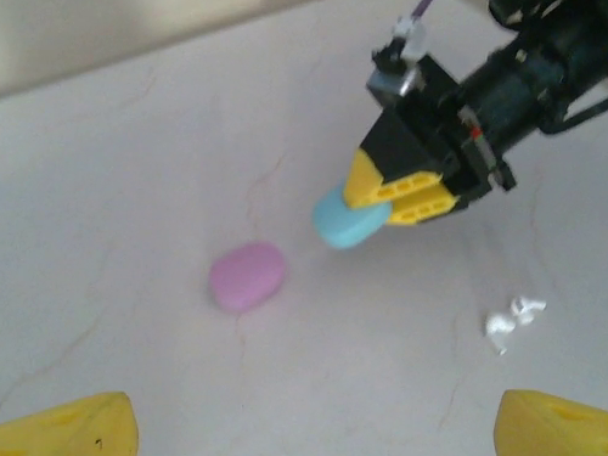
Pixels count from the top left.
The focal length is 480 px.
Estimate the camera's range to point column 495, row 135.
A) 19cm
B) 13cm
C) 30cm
C
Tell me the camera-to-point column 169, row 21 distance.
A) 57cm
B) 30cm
A
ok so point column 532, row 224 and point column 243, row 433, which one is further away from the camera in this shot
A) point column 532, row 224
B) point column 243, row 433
A
